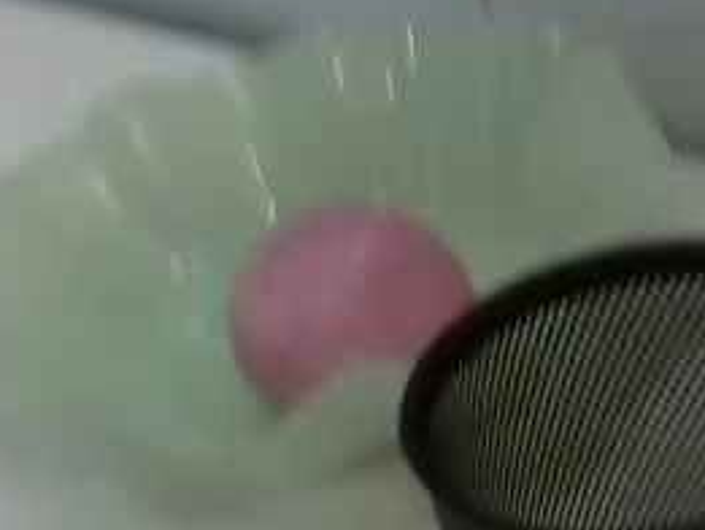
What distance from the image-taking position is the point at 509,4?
58.6cm

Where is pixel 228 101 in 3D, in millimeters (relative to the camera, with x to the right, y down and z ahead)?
(-41, -54, 551)

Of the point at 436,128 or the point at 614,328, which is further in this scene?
the point at 436,128

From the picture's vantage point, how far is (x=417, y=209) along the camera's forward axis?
534 mm

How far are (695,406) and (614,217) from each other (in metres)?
0.17

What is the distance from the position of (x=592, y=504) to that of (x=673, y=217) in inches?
7.97

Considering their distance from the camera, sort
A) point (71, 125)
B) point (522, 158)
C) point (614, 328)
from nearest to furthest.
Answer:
1. point (614, 328)
2. point (522, 158)
3. point (71, 125)

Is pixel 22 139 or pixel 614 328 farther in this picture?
pixel 22 139

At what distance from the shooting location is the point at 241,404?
0.46 meters

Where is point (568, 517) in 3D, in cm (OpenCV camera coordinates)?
(4.3, 5.0, 31.8)

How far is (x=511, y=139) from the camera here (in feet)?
1.67

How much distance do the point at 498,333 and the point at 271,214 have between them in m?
0.25

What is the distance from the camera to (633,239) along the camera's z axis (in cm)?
48.0

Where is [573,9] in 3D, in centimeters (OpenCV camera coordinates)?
(7.5, -8.6, 56.2)

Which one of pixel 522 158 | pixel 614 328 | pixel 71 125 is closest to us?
pixel 614 328

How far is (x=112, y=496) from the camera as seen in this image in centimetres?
45.7

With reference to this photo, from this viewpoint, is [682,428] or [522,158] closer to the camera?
[682,428]

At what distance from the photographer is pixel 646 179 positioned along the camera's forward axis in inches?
18.25

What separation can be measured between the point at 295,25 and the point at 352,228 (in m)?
0.29

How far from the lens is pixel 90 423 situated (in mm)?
408

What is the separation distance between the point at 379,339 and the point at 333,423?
0.03 meters

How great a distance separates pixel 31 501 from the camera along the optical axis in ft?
1.52

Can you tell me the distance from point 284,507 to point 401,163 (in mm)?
151
